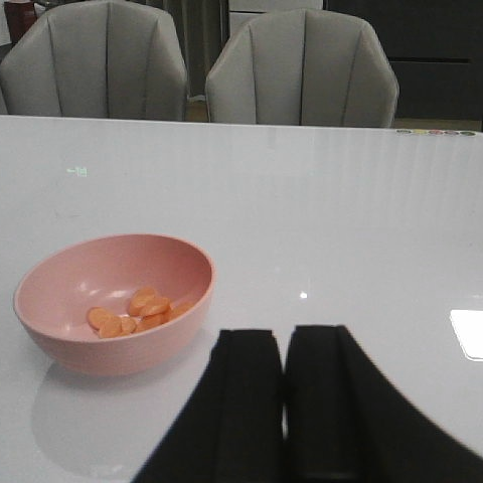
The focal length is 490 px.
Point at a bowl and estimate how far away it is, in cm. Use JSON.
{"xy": [99, 272], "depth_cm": 40.6}
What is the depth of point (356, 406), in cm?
8.4
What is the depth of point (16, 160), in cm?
71.3
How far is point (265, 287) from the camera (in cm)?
44.9
